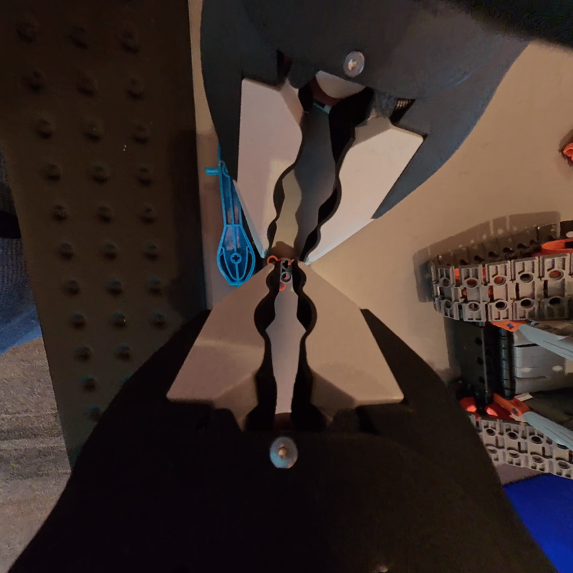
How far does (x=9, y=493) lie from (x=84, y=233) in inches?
64.20

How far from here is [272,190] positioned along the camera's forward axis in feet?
0.376

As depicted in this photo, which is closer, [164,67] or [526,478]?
[164,67]

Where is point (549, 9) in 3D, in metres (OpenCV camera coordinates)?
(0.027, -0.029, 0.025)

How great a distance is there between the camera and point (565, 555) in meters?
0.189

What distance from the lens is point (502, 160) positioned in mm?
181

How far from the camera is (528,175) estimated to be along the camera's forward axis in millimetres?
185

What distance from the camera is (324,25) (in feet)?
0.215

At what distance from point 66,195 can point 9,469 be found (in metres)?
1.549

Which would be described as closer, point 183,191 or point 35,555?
point 35,555

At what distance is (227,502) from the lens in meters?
0.043

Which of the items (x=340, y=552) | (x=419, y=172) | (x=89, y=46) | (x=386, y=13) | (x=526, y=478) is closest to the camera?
(x=340, y=552)

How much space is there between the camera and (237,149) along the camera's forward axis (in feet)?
0.332

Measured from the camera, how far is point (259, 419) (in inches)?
7.57

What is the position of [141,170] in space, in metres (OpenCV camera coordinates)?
(-0.083, -0.066, 0.137)

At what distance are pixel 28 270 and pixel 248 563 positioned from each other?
0.609 ft

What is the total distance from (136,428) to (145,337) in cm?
11.4

